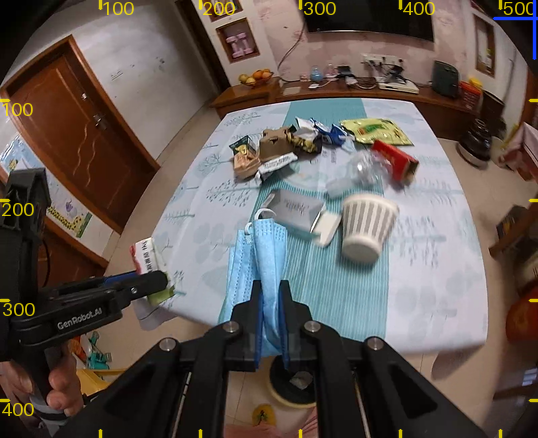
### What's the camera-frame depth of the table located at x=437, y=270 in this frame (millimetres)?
217 mm

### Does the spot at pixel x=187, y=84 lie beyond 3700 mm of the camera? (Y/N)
N

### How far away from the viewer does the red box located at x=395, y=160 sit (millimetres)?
281 mm

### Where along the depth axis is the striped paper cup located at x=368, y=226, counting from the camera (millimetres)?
234 mm

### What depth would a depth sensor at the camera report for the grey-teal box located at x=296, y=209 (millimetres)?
311 mm

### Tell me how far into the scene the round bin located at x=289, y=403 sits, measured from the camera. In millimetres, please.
477 mm

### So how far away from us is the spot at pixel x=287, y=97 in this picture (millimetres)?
1306 mm

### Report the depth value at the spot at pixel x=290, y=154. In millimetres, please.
376 mm

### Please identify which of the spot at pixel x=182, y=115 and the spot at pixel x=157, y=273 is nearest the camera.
The spot at pixel x=157, y=273

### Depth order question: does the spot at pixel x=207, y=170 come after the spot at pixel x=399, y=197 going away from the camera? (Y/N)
Y

